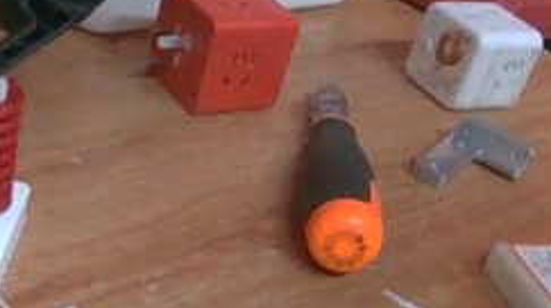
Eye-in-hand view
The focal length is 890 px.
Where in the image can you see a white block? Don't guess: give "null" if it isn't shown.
<475, 50>
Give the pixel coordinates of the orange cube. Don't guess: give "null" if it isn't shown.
<227, 46>
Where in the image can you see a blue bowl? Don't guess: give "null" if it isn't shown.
null
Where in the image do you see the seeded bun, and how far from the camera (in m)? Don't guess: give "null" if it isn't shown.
null
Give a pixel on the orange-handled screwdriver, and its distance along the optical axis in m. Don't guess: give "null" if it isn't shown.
<336, 202>, 0.389 meters
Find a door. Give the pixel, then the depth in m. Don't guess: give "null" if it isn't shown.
null
